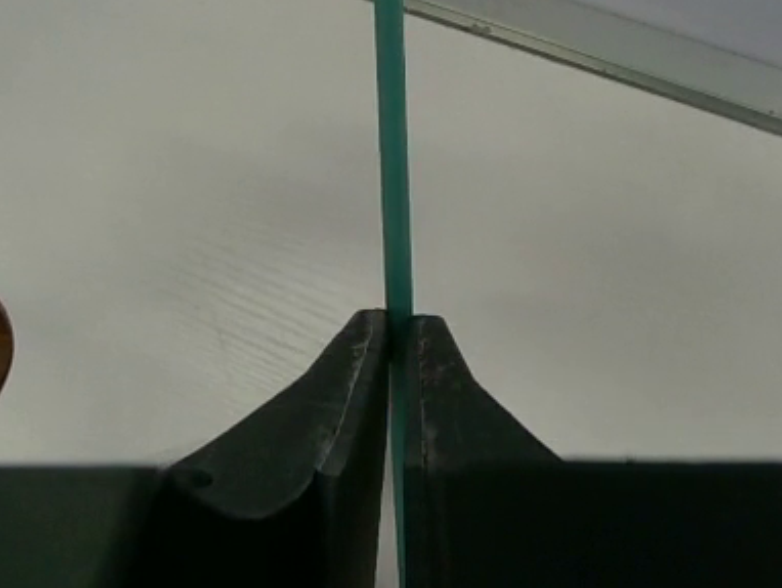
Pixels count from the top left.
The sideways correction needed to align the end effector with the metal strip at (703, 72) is 10 centimeters right.
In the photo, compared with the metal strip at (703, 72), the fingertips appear lower.
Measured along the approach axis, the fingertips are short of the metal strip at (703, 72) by 15 centimeters.
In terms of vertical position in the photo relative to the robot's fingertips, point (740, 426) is further down.
